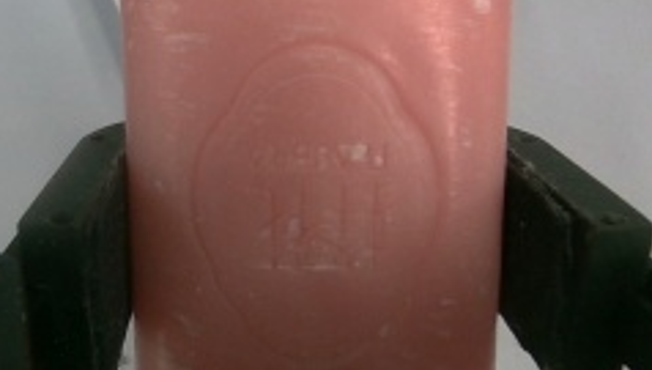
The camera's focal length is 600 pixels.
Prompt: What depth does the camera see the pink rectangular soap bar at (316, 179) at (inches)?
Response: 3 inches

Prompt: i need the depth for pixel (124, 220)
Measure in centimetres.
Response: 8 centimetres

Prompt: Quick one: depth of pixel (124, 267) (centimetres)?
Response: 8 centimetres

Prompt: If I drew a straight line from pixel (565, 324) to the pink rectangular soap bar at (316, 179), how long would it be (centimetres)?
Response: 4 centimetres

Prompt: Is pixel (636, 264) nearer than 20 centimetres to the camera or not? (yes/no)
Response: yes

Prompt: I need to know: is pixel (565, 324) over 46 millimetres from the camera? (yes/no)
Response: yes

